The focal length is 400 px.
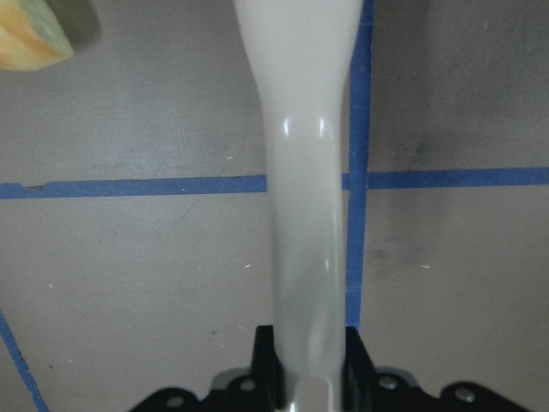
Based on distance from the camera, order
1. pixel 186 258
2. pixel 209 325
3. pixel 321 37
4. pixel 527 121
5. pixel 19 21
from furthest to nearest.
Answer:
pixel 209 325 → pixel 186 258 → pixel 527 121 → pixel 19 21 → pixel 321 37

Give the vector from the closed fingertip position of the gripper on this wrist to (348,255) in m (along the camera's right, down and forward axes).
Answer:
(0.031, -0.030, 0.075)

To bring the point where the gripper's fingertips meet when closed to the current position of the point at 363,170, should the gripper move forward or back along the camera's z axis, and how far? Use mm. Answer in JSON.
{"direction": "forward", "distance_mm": 50}

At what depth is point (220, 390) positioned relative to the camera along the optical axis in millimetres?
113

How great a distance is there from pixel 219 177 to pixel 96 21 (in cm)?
9.4

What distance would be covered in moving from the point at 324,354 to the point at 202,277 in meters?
0.140

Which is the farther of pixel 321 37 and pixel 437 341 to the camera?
pixel 437 341

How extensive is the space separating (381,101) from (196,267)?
0.473ft

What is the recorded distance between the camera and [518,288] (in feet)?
0.783

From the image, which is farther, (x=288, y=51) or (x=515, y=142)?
(x=515, y=142)

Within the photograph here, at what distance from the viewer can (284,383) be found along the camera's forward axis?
0.411 ft

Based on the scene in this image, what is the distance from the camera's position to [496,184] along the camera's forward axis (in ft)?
0.687

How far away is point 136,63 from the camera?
19.2cm

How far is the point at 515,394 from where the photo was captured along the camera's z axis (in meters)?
0.281

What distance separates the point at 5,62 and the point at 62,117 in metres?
0.038

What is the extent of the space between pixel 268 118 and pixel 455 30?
11.4 centimetres

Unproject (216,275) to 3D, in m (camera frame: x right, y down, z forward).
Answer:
(-0.037, 0.042, 0.248)

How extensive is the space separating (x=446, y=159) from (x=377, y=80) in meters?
0.055

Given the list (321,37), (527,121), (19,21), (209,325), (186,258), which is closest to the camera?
(321,37)

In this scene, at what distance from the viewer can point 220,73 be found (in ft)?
0.630

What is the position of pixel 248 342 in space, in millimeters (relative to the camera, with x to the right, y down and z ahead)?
(-19, 93, 274)

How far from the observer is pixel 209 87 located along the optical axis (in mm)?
195

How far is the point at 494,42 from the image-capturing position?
0.178m

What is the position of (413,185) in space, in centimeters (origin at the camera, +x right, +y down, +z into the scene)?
(7.3, -1.2, 21.2)

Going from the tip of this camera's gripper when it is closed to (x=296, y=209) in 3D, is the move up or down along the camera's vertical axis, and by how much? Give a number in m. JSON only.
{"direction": "up", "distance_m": 0.057}

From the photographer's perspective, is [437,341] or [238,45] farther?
[437,341]

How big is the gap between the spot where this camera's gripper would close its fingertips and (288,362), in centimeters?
3.8
